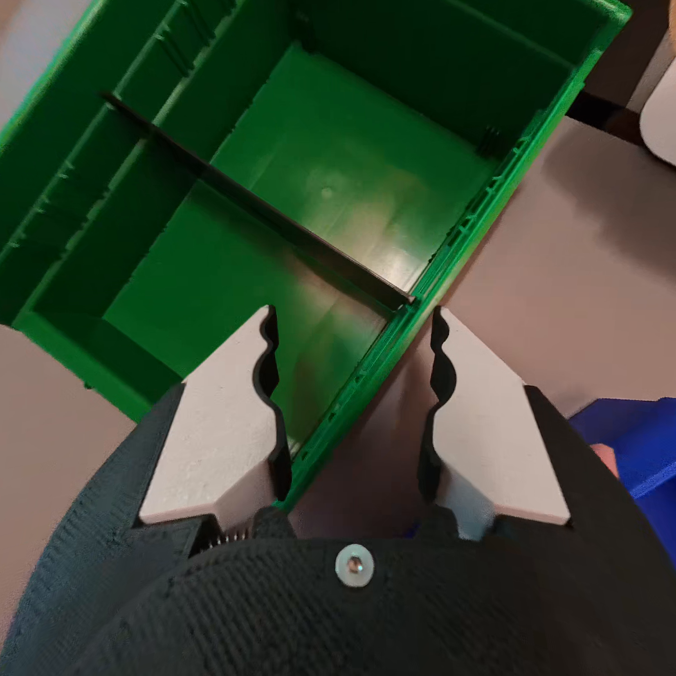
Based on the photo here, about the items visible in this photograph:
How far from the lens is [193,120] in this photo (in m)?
0.227

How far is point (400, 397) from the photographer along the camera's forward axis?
0.766 ft

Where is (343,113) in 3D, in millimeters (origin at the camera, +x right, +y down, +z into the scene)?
(5, -169, 245)

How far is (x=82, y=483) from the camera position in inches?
10.40

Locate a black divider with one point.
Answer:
(259, 207)

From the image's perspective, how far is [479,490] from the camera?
63 millimetres

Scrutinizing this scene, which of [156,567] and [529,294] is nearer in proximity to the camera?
[156,567]

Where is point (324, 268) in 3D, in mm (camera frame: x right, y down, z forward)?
(-9, -52, 244)

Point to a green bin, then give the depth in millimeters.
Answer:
[515, 181], 130 millimeters

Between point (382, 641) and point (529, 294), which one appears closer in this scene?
point (382, 641)

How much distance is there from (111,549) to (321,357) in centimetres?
18.8

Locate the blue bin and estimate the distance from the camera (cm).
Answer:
(663,445), 13.0 cm

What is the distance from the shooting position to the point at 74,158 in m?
0.189

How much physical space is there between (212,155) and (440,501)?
0.280 m

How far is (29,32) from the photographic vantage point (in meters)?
0.290

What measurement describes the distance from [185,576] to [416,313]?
0.115 metres

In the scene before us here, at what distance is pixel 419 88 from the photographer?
21.8 centimetres

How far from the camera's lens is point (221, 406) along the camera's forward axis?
0.275 feet

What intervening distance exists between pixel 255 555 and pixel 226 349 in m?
0.065

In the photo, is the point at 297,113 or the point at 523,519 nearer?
the point at 523,519
